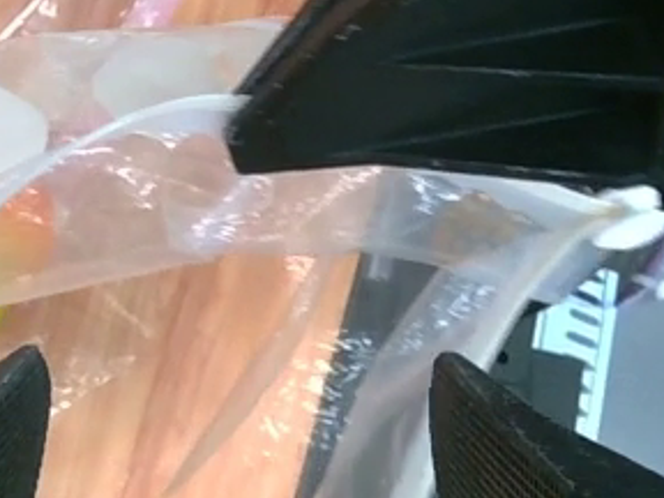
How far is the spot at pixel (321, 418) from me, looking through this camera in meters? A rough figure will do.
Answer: about 0.37 metres
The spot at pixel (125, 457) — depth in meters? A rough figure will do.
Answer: about 0.33 metres
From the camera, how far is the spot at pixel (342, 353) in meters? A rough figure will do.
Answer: about 0.38 metres
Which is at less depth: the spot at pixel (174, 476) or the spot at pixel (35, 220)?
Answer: the spot at pixel (35, 220)
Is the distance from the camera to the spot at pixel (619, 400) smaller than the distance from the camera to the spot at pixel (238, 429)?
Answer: no
